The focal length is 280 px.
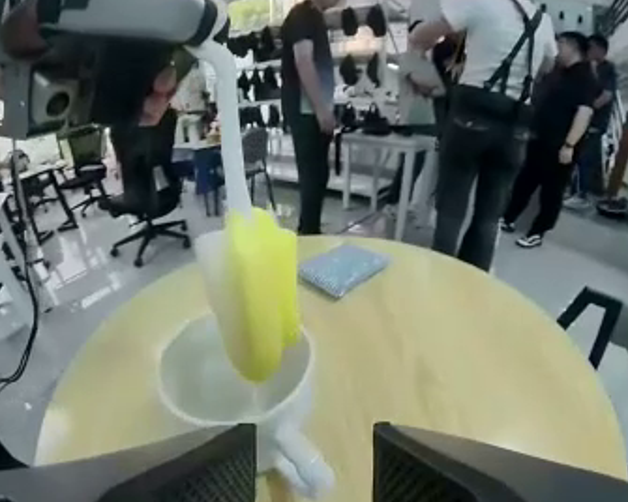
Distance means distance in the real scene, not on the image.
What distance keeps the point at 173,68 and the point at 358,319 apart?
11.51 inches

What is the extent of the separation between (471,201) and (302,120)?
1041mm

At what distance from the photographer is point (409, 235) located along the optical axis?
2.259 meters

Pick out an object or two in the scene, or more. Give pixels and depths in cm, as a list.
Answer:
- yellow brush (255,289): 13.3 cm

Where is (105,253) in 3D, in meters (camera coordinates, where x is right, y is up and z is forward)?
(-1.722, 0.014, 2.070)

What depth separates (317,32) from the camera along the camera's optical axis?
1439 mm

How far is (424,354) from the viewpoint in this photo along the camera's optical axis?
0.269 meters

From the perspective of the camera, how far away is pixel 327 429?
20.1cm

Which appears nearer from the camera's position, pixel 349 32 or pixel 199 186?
pixel 349 32

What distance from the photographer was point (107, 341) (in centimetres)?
28.6

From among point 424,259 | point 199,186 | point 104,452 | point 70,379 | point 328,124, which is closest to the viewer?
point 104,452

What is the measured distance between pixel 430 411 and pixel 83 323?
1.859 meters

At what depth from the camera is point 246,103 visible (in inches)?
128.50

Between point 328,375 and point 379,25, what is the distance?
104.65 inches

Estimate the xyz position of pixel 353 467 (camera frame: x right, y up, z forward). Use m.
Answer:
(0.029, -0.158, 0.172)

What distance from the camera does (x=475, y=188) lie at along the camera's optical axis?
1173mm

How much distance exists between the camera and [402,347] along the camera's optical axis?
0.919 feet

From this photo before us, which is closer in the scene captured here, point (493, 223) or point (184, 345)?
point (184, 345)
